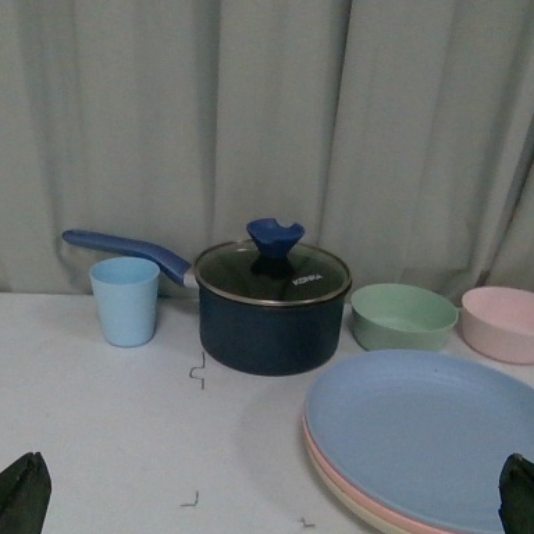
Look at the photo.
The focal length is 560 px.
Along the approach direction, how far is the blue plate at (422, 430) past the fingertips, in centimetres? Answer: 30.9 cm
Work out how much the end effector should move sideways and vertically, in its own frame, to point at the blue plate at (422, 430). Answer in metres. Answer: Right 0.178 m / down 0.244 m
